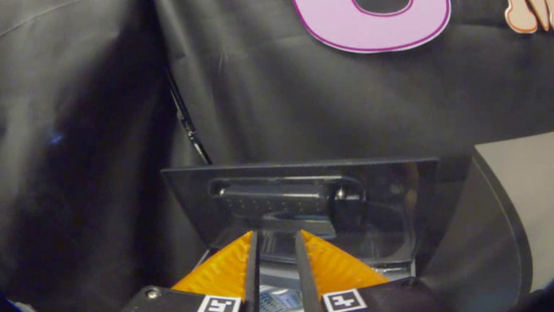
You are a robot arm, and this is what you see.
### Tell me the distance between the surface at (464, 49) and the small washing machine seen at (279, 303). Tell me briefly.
About 53.9 cm, straight-line.

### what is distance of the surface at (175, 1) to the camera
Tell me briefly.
About 28.7 cm.

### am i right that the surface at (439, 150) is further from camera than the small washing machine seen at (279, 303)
yes

